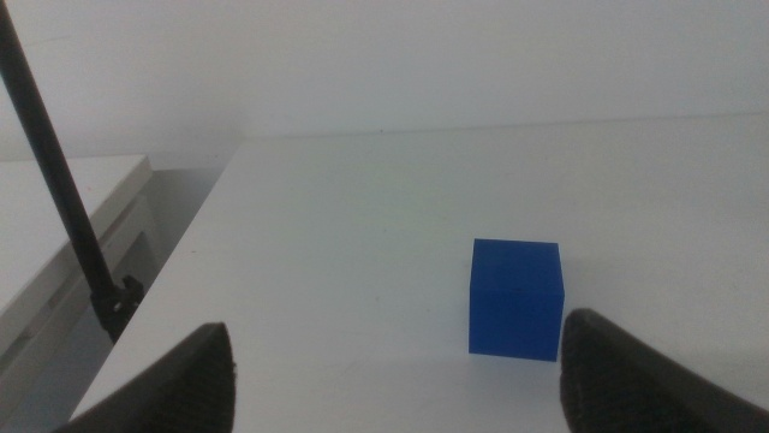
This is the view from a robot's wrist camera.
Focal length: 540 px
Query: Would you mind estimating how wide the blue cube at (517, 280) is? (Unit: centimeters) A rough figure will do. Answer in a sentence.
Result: Side to side, the width of the blue cube at (517, 280) is about 5 cm.
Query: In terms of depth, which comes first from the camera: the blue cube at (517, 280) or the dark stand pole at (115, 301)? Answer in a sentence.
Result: For the blue cube at (517, 280) versus the dark stand pole at (115, 301), closer to the camera is the blue cube.
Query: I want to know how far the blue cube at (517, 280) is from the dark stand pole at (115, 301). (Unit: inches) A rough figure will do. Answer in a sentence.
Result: The straight-line distance between the blue cube at (517, 280) and the dark stand pole at (115, 301) is 13 in.
